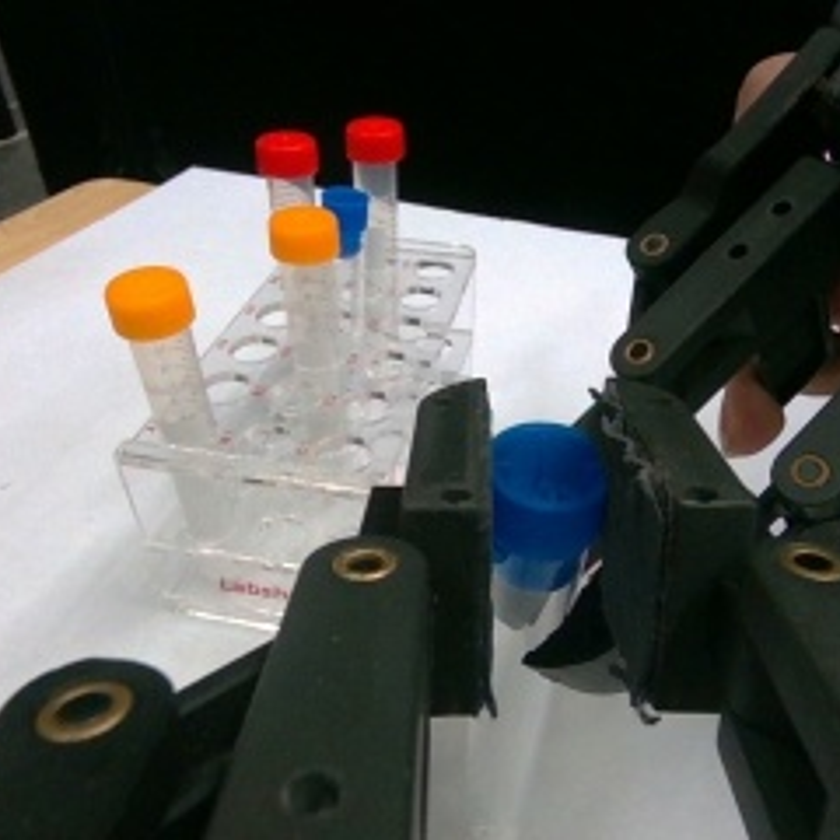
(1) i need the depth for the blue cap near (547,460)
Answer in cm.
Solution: ~9.6 cm
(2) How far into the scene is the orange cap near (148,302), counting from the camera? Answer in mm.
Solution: ~193 mm
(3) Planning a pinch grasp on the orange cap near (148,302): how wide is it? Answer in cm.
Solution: ~2.0 cm
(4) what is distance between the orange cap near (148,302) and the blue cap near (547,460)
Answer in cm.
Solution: ~13.8 cm
